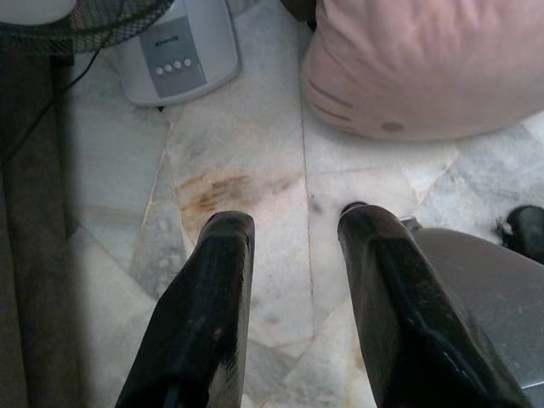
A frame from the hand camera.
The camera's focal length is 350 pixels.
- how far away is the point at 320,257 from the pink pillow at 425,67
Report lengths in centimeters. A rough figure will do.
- Around 38cm.
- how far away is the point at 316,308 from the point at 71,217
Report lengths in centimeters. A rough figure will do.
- Around 53cm.
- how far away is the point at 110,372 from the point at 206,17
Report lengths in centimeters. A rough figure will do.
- Around 72cm.
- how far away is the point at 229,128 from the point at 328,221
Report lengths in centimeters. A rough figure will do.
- Around 26cm.
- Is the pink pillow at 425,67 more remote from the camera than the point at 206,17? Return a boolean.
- False
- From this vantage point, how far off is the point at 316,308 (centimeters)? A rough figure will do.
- Around 64cm.
